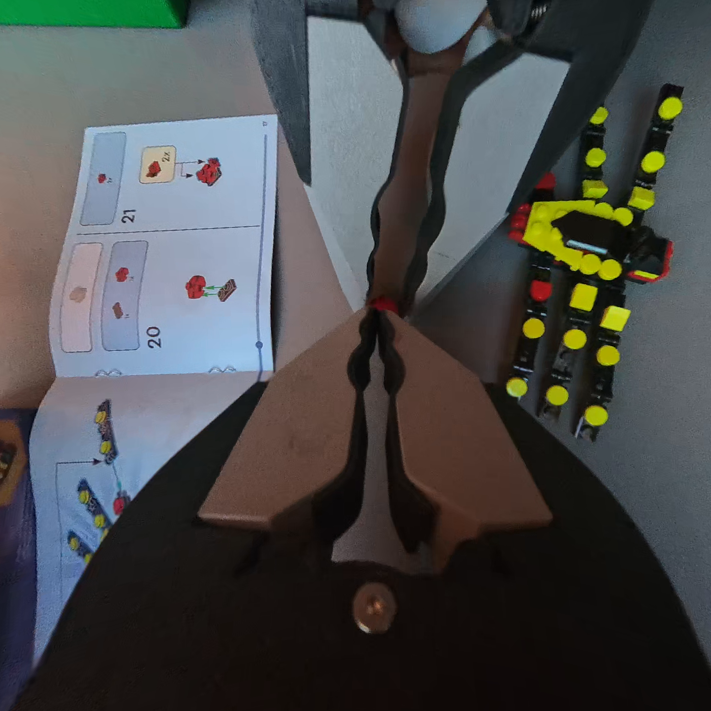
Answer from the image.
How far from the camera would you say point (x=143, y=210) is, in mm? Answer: 192 mm
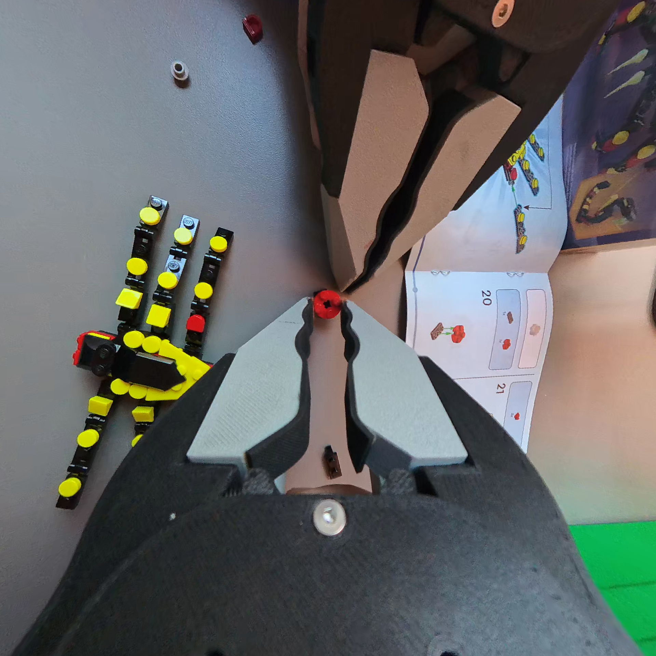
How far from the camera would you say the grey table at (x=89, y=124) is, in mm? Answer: 130 mm
